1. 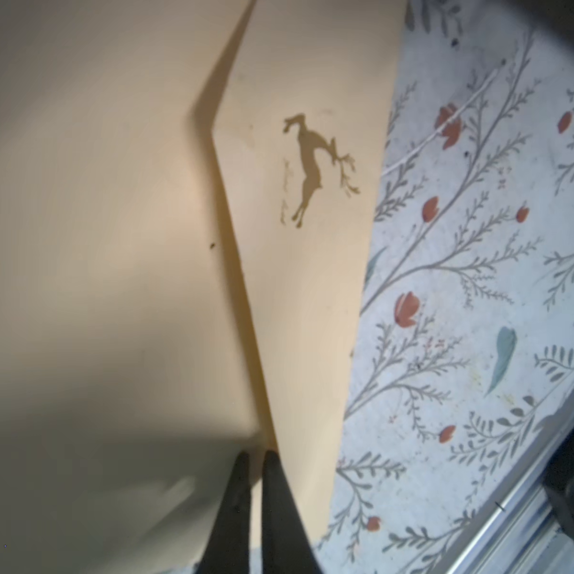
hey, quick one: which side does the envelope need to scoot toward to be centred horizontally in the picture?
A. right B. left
A

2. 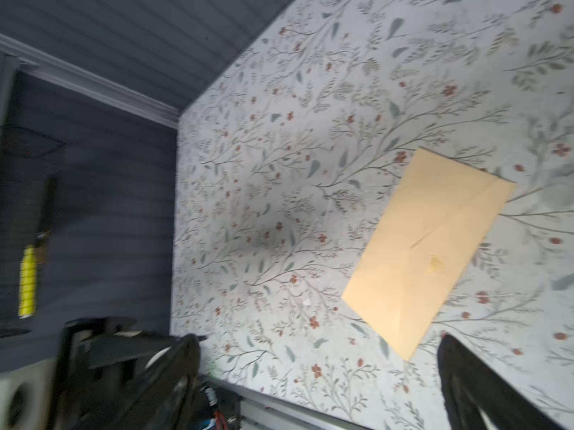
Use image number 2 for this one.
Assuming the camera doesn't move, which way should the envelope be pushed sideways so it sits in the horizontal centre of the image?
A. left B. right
A

